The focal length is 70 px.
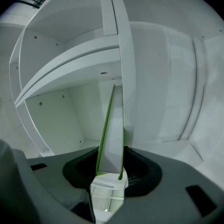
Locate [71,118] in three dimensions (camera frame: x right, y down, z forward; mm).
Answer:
(-240, 37, 358)

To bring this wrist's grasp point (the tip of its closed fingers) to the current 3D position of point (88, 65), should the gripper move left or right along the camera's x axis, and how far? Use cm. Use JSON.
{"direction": "left", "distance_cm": 2.2}

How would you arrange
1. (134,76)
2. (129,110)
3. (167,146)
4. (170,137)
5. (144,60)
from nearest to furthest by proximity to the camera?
(134,76) < (129,110) < (144,60) < (167,146) < (170,137)

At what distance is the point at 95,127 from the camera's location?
0.408 meters

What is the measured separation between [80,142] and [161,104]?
558mm

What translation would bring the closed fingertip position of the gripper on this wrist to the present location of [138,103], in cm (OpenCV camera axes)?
(13.8, -9.6, 20.6)

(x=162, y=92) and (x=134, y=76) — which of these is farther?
(x=162, y=92)

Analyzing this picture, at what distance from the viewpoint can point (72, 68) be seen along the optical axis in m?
0.067

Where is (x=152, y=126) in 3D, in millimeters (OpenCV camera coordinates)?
(236, 87, 349)

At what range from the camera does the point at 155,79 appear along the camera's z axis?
0.254 metres

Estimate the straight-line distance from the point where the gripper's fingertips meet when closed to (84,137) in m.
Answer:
0.438

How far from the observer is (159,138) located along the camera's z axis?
0.378m

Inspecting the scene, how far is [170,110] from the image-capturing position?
0.294m

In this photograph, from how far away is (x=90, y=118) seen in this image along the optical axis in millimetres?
387

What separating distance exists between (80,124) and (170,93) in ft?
1.830

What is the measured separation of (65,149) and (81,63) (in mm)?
404

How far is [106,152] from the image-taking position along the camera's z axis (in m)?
0.081

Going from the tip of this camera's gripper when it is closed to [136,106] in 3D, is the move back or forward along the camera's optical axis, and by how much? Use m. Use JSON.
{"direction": "forward", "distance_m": 0.214}

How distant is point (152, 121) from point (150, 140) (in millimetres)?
160

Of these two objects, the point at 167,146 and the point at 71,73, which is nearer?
the point at 71,73

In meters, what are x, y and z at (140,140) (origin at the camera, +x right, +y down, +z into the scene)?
(0.193, 0.189, 0.400)

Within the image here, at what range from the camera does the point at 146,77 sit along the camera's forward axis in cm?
25.9

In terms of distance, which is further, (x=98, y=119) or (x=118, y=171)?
(x=98, y=119)

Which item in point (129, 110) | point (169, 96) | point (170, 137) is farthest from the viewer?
point (170, 137)

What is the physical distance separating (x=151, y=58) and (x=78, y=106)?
1.483ft

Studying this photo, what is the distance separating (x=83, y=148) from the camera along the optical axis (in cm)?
40.4

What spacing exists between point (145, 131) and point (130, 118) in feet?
1.112
